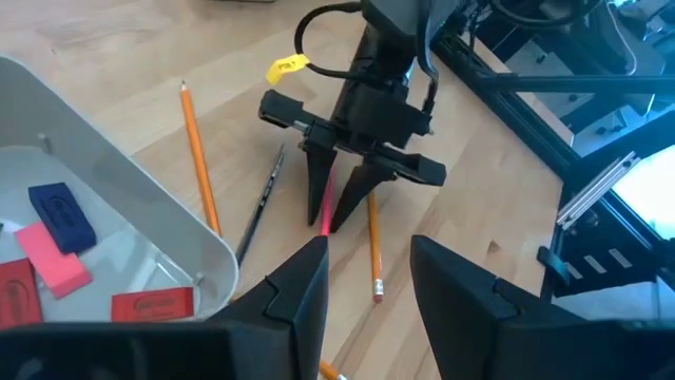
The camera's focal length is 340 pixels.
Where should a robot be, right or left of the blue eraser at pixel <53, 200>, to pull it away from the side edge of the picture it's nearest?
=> right
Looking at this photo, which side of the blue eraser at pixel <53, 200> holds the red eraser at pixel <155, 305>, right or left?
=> right
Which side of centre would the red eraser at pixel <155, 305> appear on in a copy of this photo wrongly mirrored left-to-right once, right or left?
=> right
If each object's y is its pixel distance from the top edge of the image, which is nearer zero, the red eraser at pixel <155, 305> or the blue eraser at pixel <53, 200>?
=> the blue eraser
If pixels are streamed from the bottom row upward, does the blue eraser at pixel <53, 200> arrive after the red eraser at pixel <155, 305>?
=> yes
